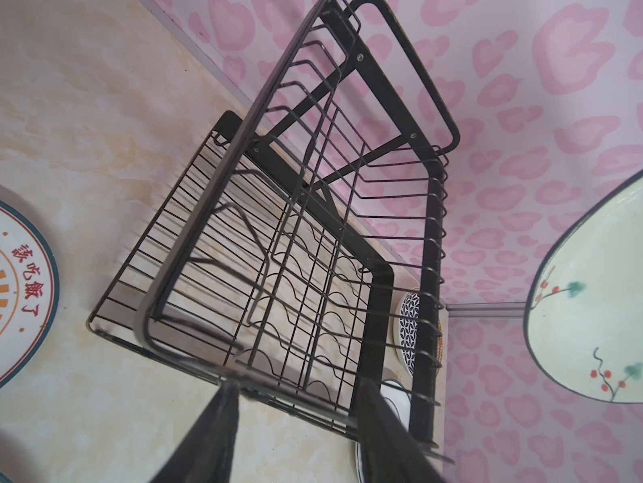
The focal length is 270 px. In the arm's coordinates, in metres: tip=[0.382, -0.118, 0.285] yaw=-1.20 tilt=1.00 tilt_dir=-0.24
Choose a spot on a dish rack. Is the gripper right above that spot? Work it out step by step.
Dish rack: pixel (224, 285)
Spot straight below the gripper: (129, 349)
Gap right in the picture ≈ 0.102 m
Gap up in the picture ≈ 0.072 m
Picture right, in the arm's axes = (cos(yaw), sin(yaw)) = (cos(-1.20), sin(-1.20)) = (0.362, -0.932)
Picture up, in the arm's axes = (-sin(yaw), cos(yaw)) = (0.932, 0.362)
Move = gap right * picture right + gap up * picture up = 0.102 * (0.362, -0.932) + 0.072 * (0.932, 0.362) = (0.104, -0.069) m
Goal = tip + move = (0.382, -0.118) + (0.104, -0.069) = (0.486, -0.187) m
Distance to move = sqrt(0.104^2 + (-0.069)^2) = 0.125 m
Lined up (within 0.02 m)? 0.125 >= 0.02, so no
